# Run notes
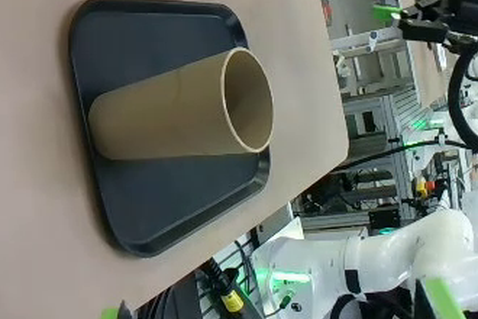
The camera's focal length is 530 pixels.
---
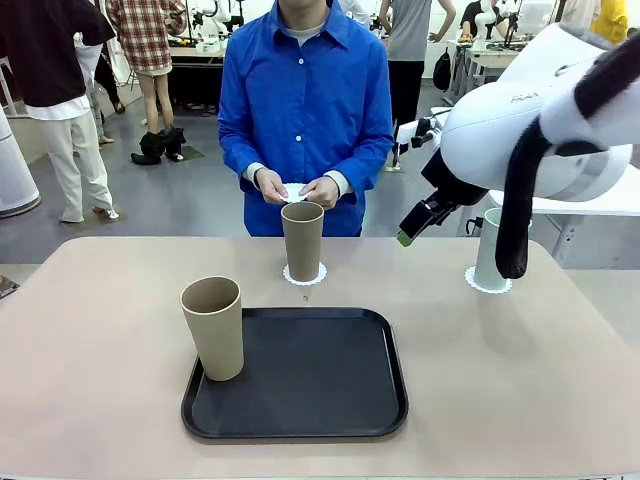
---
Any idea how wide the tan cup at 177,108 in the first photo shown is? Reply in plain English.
Roughly 74 mm.
